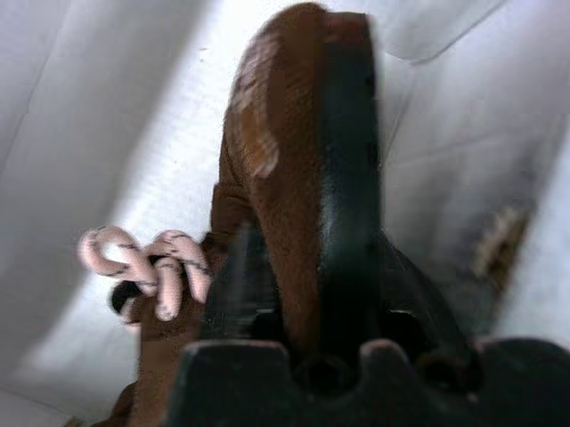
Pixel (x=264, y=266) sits 69 millimetres from the camera.
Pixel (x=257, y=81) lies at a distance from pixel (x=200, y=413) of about 54 millimetres.
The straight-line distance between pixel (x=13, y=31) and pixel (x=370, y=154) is 242 millimetres.
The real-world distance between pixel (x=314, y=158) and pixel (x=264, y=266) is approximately 24 millimetres.
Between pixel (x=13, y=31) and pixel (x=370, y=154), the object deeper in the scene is pixel (x=13, y=31).
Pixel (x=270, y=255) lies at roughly 63 millimetres from the camera.
